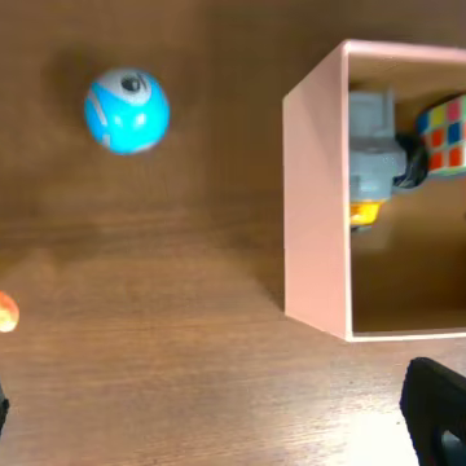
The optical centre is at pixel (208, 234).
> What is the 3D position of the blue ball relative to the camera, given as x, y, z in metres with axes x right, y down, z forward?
(-0.055, -0.088, 0.283)
